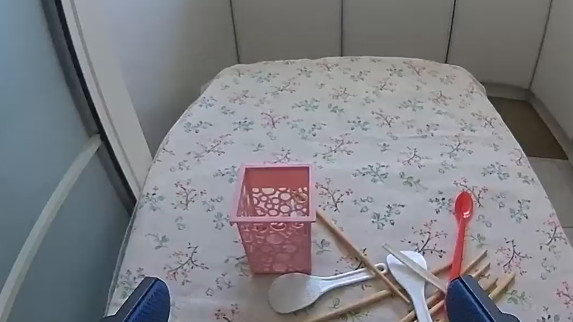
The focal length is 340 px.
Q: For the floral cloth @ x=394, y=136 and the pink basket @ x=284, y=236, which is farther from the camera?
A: the floral cloth
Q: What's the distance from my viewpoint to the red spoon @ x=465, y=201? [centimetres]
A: 43.4 cm
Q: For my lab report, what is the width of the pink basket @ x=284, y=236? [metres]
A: 0.077 m
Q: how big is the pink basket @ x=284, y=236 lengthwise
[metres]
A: 0.120 m
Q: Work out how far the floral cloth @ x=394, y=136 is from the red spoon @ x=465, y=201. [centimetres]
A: 17.9 cm
